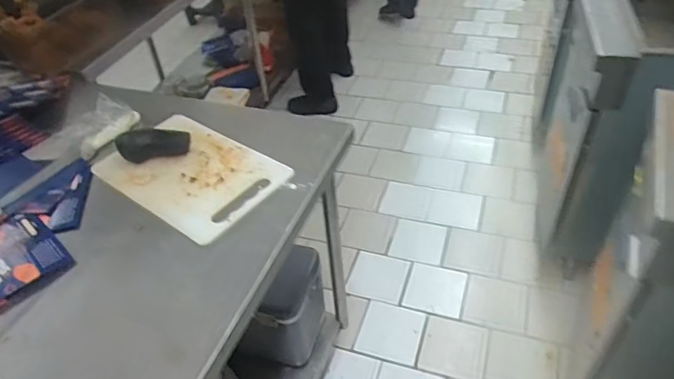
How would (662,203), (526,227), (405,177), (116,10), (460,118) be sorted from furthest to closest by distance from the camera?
(460,118) → (405,177) → (526,227) → (116,10) → (662,203)

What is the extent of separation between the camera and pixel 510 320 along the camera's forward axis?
5.283ft

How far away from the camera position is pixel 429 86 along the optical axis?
2.59 meters

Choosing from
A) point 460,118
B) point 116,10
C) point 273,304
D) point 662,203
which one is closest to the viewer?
point 662,203

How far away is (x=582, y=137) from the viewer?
4.265 feet

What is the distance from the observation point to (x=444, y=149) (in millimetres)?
2260

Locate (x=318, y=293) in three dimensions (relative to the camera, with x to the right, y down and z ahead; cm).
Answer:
(-4.9, 27.2, 132.5)

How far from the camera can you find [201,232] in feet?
2.84

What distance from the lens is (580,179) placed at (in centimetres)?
135.7

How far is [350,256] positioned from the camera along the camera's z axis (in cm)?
185.7

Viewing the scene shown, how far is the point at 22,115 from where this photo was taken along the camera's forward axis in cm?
108.6

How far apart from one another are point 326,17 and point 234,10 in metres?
0.61

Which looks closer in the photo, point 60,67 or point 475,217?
point 60,67

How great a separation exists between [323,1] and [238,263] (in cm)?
182.1

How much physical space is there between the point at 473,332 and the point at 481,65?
5.228ft

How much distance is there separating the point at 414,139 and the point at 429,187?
35.5 centimetres

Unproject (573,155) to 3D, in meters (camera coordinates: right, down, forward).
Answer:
(0.640, -0.092, 1.371)

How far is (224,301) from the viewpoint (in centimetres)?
81.7

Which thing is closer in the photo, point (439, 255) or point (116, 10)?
point (116, 10)

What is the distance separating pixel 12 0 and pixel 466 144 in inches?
68.28

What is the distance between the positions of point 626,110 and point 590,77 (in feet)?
0.38

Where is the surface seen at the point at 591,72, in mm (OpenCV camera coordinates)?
(599, -274, 1190)

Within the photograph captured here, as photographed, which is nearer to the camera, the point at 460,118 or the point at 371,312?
the point at 371,312
